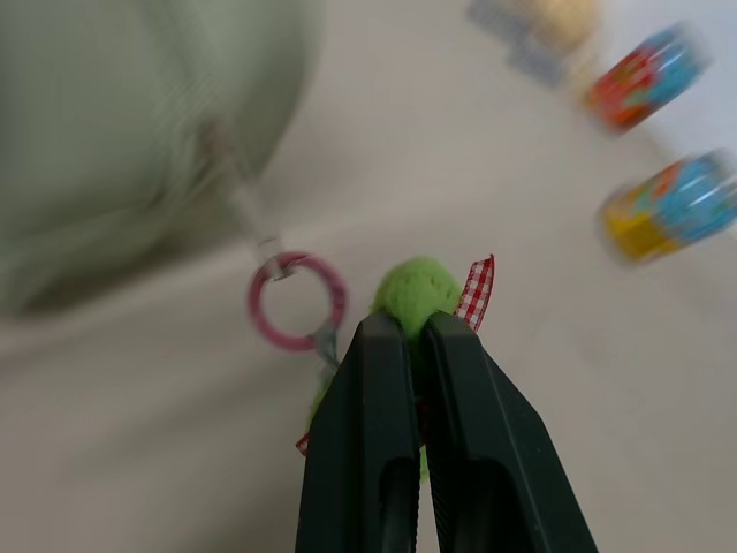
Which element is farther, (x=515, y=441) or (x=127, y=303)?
(x=127, y=303)

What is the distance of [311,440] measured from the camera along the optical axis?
65mm

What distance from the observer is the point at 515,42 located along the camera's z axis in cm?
46.1

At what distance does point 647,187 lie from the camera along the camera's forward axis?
0.37 m

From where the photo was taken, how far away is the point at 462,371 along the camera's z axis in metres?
0.07

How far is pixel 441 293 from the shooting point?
0.304 ft

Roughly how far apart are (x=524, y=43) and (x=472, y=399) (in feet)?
1.65

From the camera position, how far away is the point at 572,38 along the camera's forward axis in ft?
1.61

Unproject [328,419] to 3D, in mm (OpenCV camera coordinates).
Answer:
(-5, 21, 67)

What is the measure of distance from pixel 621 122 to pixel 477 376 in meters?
0.53

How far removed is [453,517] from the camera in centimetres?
6.8

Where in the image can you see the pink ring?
(296, 302)

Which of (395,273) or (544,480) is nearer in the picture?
(544,480)

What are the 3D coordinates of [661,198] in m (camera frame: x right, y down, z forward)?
(0.236, -0.062, 0.353)

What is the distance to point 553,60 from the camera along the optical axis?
0.48 metres

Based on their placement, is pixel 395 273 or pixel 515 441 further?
pixel 395 273

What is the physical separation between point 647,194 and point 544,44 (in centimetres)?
21.3

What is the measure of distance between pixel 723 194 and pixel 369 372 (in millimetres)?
404
